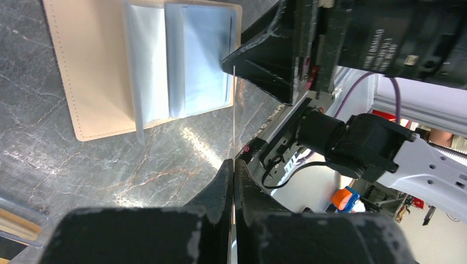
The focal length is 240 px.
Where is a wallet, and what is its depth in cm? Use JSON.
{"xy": [141, 49], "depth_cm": 17.8}
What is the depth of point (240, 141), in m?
0.319
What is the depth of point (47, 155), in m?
0.168
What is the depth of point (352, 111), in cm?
57.6
